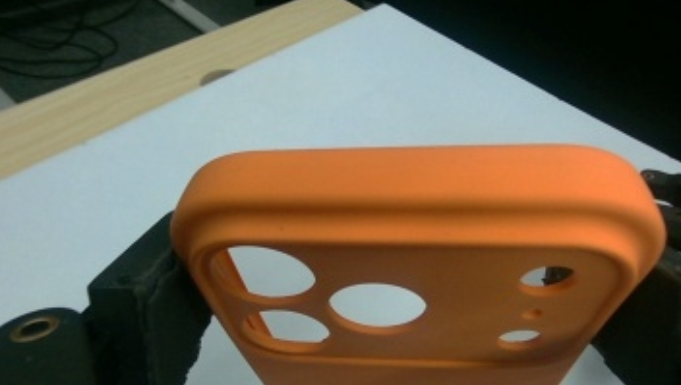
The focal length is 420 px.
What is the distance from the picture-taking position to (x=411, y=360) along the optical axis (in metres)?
0.09

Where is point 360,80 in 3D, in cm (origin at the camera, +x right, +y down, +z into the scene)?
(2.1, -11.4, 42.8)

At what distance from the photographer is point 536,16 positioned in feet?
3.06

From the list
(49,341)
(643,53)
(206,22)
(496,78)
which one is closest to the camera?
(49,341)

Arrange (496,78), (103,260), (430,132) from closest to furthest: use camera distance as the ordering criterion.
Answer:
(103,260), (430,132), (496,78)

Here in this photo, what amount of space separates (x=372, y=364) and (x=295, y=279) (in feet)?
0.64

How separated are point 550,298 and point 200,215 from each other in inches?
2.21

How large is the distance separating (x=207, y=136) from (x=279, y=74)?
0.11 m

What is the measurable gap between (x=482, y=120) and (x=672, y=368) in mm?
374

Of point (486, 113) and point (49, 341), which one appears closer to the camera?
point (49, 341)

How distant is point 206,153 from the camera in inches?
13.25

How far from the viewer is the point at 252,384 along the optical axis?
233 mm

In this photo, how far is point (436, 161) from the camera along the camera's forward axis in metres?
0.06

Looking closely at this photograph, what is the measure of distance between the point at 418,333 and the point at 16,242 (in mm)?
290

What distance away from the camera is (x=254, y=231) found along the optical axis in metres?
0.06

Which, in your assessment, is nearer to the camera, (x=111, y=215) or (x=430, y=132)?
(x=111, y=215)

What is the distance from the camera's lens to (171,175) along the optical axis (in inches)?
12.55

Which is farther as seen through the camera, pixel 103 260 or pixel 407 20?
pixel 407 20

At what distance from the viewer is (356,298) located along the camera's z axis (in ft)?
0.90

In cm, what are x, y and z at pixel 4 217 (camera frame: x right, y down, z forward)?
(-21.9, 1.7, 27.7)

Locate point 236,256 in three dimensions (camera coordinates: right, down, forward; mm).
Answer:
(-69, 43, 282)

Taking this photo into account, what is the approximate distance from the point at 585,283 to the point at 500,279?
0.042 ft

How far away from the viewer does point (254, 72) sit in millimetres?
414
